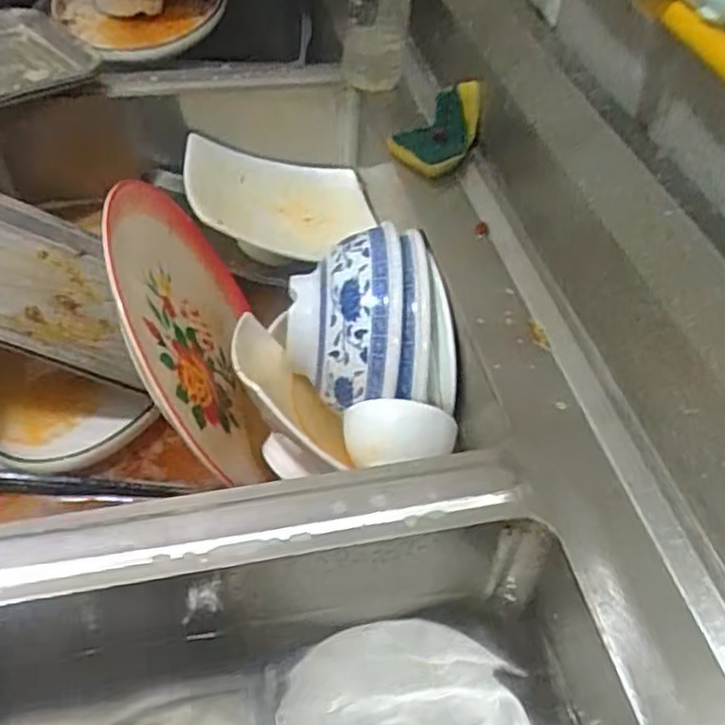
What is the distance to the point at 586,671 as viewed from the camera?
41.5 centimetres

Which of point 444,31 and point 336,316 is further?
point 444,31

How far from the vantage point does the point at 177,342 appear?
538mm

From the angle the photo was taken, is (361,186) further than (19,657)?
Yes

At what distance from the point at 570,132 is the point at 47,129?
1.689 ft

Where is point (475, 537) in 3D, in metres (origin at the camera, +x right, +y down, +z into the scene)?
(0.069, 0.106, 0.426)

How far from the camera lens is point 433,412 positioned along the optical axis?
552 mm

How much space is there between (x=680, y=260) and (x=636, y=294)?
5.2 centimetres

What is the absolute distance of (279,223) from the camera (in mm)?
774

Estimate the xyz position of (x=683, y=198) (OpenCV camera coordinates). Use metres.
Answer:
(0.193, -0.098, 0.419)

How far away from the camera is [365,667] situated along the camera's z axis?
0.47m

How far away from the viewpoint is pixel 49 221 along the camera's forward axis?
639 mm

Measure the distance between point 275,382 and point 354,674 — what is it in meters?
0.27

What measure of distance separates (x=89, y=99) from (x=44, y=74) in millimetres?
63

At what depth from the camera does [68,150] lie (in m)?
0.73

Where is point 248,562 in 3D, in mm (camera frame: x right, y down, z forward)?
(-64, 112, 390)

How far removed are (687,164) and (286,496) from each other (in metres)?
0.33

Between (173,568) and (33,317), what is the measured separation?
28.2 centimetres

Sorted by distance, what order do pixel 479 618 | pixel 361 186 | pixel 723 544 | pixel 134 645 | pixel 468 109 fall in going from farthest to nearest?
pixel 361 186 → pixel 468 109 → pixel 479 618 → pixel 134 645 → pixel 723 544

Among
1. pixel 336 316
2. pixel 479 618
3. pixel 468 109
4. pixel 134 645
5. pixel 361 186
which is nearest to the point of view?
pixel 134 645

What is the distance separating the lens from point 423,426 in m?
0.56

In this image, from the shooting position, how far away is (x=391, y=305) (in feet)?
1.79

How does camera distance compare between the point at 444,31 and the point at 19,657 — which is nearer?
the point at 19,657
